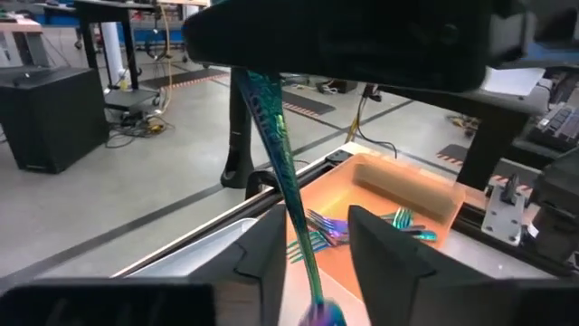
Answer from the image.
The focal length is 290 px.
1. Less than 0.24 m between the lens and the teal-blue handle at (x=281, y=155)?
yes
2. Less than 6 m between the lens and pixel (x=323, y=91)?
yes
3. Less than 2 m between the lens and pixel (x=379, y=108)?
no
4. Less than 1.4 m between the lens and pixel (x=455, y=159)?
no
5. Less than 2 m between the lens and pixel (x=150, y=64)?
no
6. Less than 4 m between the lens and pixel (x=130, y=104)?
yes
